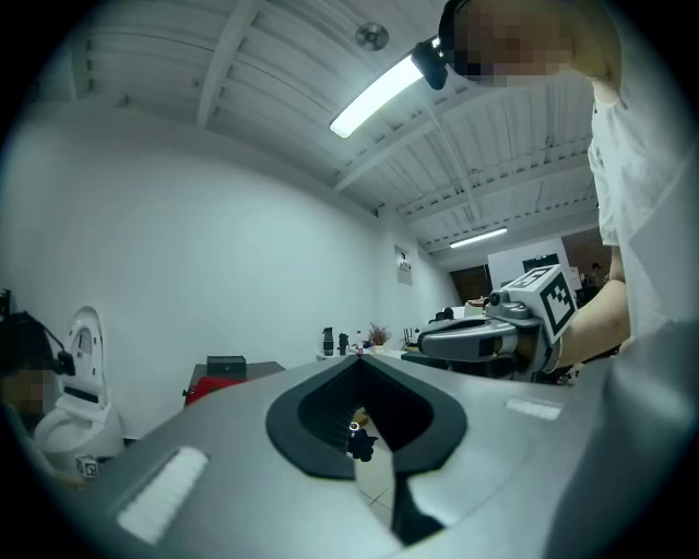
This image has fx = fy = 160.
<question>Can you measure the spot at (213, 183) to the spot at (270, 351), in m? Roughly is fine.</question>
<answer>Best guess: 1.44m.</answer>
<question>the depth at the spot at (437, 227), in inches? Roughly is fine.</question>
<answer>Looks like 125in.</answer>
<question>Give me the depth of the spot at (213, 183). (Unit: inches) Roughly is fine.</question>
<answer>The spot at (213, 183) sits about 40in away.</answer>
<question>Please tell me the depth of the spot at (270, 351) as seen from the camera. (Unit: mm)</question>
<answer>Its depth is about 1147mm.</answer>
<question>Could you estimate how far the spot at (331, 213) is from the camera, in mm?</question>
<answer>About 1879mm.</answer>
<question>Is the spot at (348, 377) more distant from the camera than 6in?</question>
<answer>No.</answer>
